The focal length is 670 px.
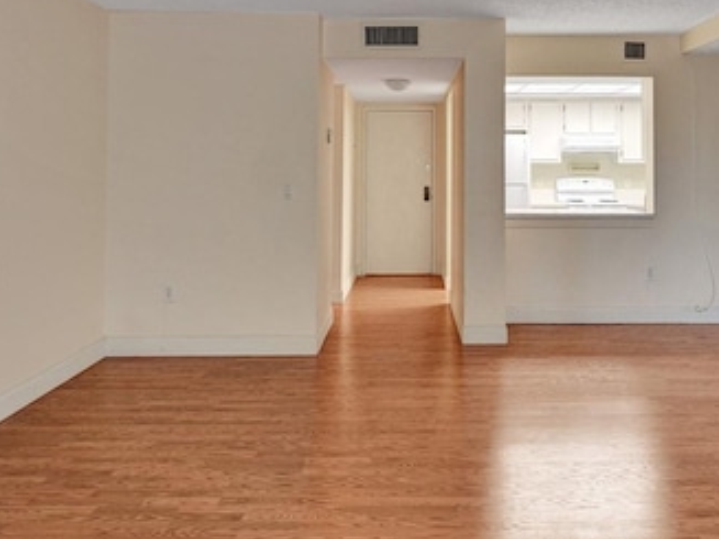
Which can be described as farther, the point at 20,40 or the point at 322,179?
the point at 322,179

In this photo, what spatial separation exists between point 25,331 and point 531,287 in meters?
3.84

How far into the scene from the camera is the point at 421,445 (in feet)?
10.6

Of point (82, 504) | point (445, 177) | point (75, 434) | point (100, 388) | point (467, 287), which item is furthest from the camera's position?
point (445, 177)

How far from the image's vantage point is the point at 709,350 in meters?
4.81

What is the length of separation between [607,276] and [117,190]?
4.02 m

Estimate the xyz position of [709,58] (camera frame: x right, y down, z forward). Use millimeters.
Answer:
(3061, -1845, 5434)

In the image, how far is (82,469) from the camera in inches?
122

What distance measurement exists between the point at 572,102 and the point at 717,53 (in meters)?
2.12

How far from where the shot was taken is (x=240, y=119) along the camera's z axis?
187 inches

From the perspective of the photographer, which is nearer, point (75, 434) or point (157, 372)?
point (75, 434)

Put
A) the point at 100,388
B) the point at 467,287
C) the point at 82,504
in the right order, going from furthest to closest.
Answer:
the point at 467,287 > the point at 100,388 > the point at 82,504

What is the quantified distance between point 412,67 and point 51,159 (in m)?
2.74

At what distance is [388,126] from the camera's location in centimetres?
842

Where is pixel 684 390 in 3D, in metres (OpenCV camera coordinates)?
(1.94, 0.70, 3.94)

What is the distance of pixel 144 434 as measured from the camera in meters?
3.50

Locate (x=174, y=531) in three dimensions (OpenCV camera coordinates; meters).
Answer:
(-0.63, 0.89, 2.56)

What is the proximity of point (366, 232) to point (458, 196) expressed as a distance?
3.40 meters

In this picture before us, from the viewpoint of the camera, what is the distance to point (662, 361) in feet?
14.9

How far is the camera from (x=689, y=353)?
15.6 ft

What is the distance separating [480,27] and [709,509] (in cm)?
353

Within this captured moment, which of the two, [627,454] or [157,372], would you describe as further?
[157,372]

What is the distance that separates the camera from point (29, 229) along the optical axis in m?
3.88
